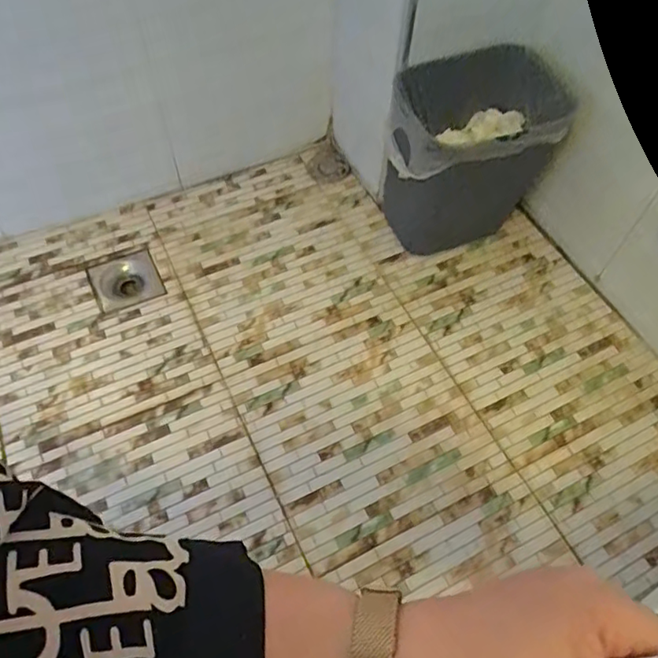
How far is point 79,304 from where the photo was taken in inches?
34.31

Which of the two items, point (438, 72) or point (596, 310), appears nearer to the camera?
point (438, 72)

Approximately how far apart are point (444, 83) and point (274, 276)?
38.1 cm

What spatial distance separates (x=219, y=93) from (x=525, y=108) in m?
0.487

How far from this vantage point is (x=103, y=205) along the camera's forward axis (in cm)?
103.7

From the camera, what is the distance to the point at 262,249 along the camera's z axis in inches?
36.83

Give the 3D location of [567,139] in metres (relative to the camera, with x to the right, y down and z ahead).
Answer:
(0.362, -0.287, 0.862)

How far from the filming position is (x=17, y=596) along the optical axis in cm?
20.3

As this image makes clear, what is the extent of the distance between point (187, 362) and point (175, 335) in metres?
0.050

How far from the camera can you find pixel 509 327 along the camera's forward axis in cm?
88.0

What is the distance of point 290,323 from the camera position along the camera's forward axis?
2.838 ft

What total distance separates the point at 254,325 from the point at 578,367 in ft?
1.604

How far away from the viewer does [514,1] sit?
76.0cm

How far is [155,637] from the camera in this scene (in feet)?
0.664

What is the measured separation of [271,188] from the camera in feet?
3.342

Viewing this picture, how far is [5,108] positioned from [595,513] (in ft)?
3.130

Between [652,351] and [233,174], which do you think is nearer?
[652,351]

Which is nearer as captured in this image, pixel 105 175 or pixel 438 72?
pixel 438 72

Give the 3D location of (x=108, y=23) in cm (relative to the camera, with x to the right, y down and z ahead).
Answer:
(-25.8, -35.7, 66.3)

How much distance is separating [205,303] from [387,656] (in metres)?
0.726

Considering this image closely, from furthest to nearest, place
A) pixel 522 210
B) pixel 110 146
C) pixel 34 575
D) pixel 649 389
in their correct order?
1. pixel 522 210
2. pixel 110 146
3. pixel 649 389
4. pixel 34 575

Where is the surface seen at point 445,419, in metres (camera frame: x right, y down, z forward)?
(0.163, 0.125, 0.790)

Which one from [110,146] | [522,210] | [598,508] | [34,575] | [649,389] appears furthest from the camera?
[522,210]
